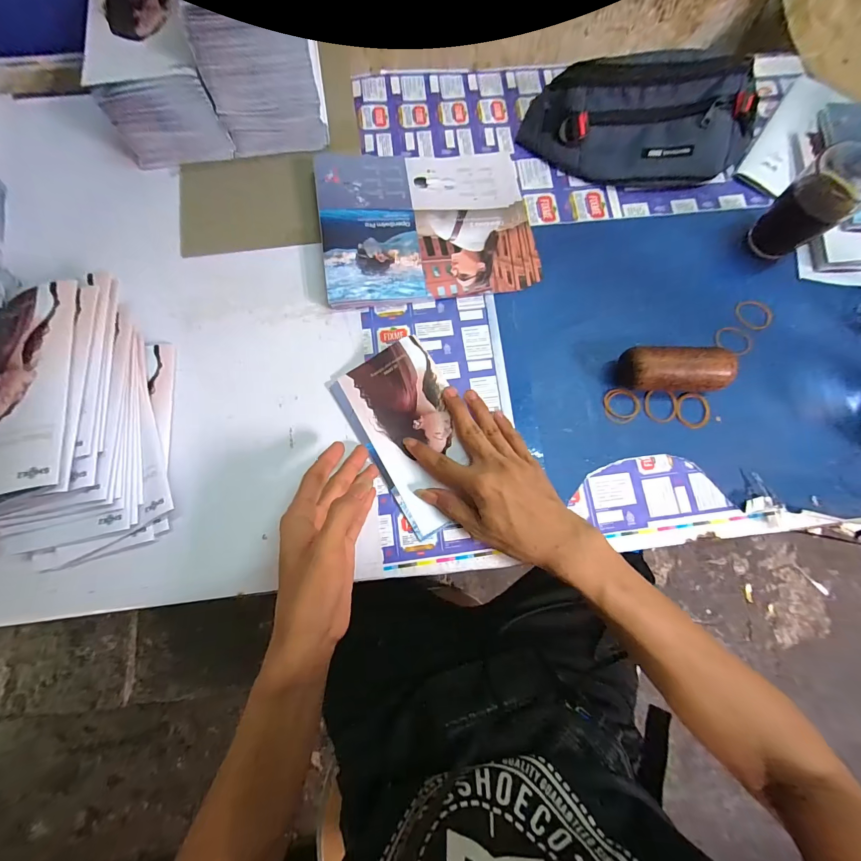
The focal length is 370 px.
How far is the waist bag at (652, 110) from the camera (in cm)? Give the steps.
Edges: (517, 131), (756, 119)
Real span ≈ 27.0 cm
Span in the image = √((756 - 517)² + (131 - 119)²) = 239 px
Depth = focal length × real span / span in the image = 370 × 27.0 / 239 = 41.8 cm
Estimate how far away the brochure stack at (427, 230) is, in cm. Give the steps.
Edges: (320, 233), (532, 233)
Real span ≈ 23.3 cm
Span in the image = 532 - 320 = 212 px
Depth = focal length × real span / span in the image = 370 × 23.3 / 212 = 40.7 cm
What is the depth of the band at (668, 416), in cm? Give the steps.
Edges: (643, 407), (675, 407)
Real span ≈ 3.3 cm
Span in the image = 675 - 643 = 32 px
Depth = focal length × real span / span in the image = 370 × 3.3 / 32 = 38.2 cm
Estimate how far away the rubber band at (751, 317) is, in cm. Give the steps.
Edges: (734, 315), (773, 315)
Real span ≈ 4.2 cm
Span in the image = 773 - 734 = 39 px
Depth = focal length × real span / span in the image = 370 × 4.2 / 39 = 39.8 cm
